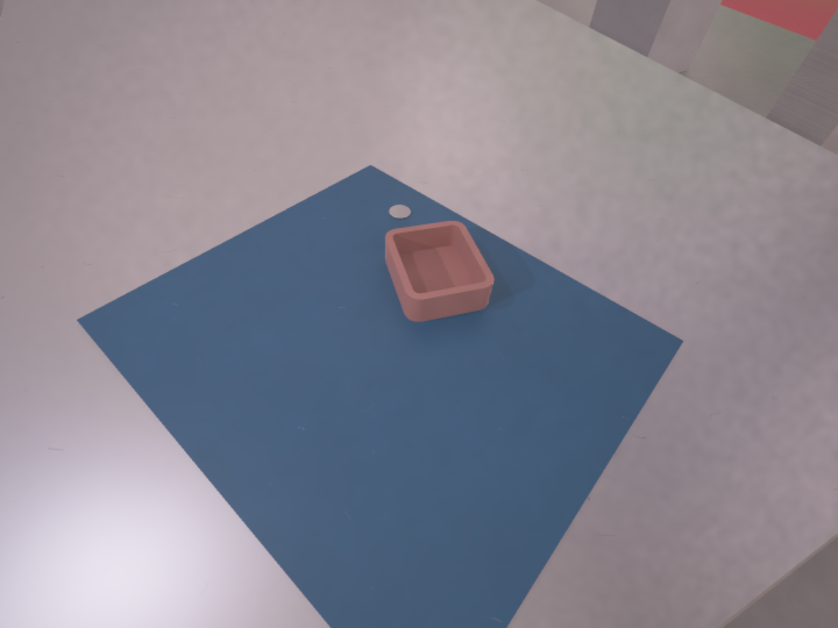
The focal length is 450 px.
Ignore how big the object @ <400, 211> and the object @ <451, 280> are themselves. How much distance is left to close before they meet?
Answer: Approx. 2in
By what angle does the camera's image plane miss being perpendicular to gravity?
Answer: Approx. 40°
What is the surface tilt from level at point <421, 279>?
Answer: Approx. 0°
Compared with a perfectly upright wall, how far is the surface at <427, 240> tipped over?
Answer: Approx. 0°
